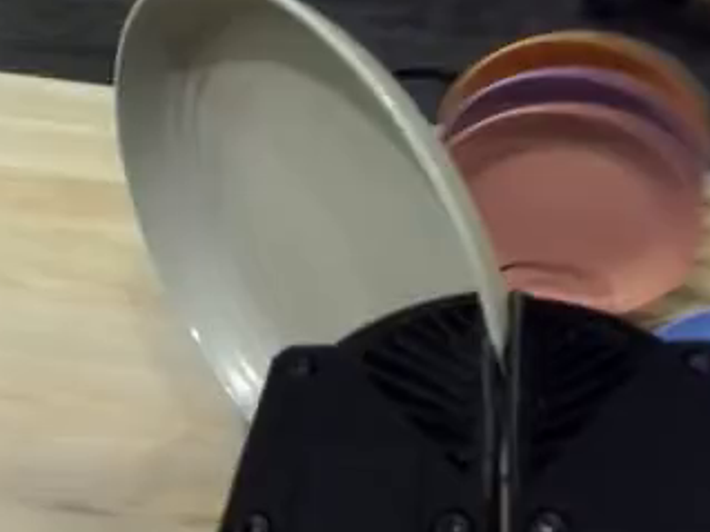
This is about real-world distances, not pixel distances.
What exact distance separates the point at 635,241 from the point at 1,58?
6.136ft

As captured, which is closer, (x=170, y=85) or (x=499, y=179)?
(x=170, y=85)

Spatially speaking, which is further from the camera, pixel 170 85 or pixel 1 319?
pixel 1 319

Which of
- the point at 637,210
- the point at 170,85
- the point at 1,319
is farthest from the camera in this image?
the point at 1,319

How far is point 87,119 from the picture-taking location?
2.241 ft

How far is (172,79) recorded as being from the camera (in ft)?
0.80

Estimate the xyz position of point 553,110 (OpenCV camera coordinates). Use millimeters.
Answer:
(107, -85, 430)

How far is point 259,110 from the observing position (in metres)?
0.24

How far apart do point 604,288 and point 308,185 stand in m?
0.34

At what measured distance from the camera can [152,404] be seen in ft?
1.84

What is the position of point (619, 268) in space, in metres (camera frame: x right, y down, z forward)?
(0.173, 0.002, 0.515)

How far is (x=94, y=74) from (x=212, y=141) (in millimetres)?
1848

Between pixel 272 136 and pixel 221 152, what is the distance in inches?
0.84

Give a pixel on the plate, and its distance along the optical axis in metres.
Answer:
(292, 181), 0.241 metres

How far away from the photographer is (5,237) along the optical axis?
637 mm

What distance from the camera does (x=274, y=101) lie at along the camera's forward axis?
23.3cm

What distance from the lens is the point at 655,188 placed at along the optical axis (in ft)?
1.53

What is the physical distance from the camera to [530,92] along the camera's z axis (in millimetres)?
446
